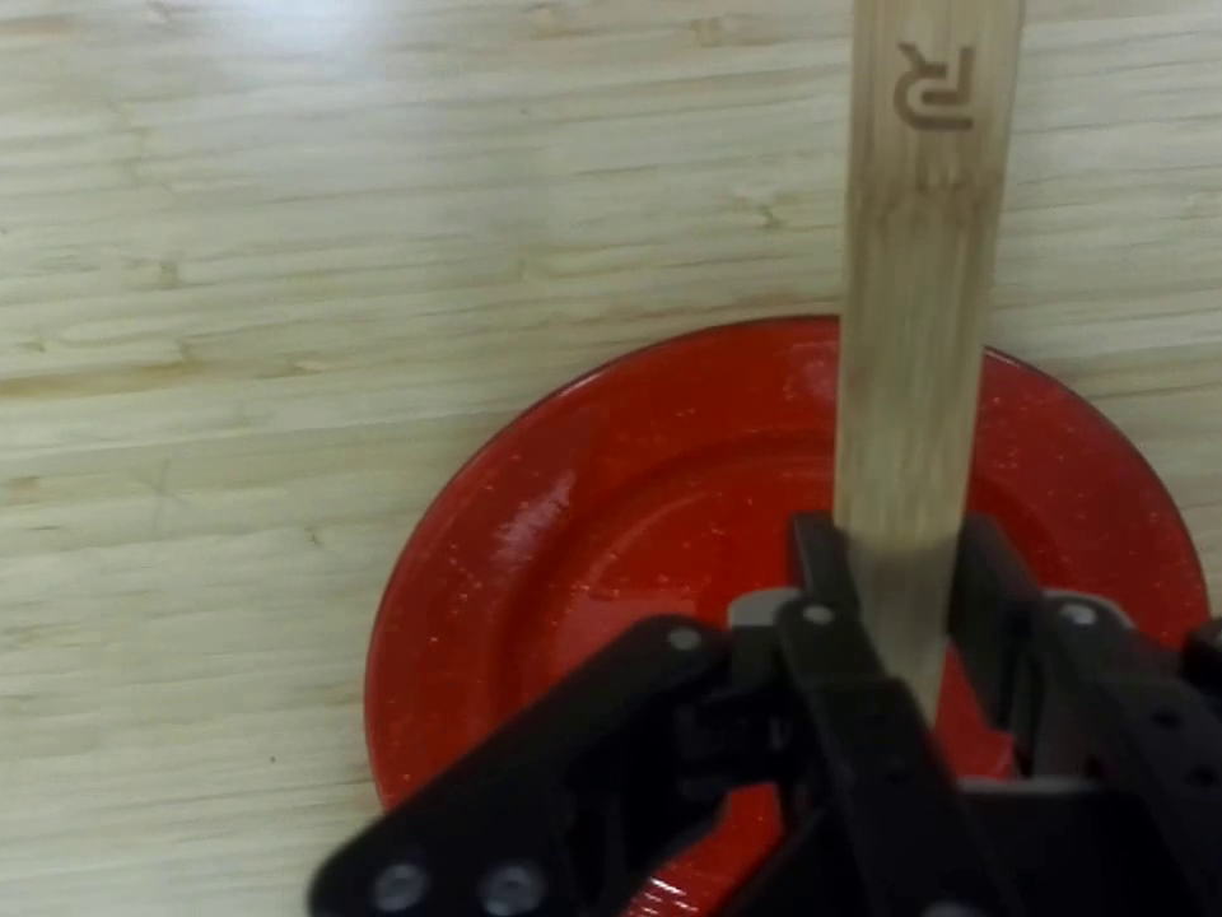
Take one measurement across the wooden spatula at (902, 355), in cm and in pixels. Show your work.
Physical size ≈ 2.2 cm
Endpoints: (840, 353), (980, 359)
Apparent size = √((980 - 840)² + (359 - 353)²) = 140 px
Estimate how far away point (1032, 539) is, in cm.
26.9
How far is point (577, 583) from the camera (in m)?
0.284
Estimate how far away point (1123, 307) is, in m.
0.268
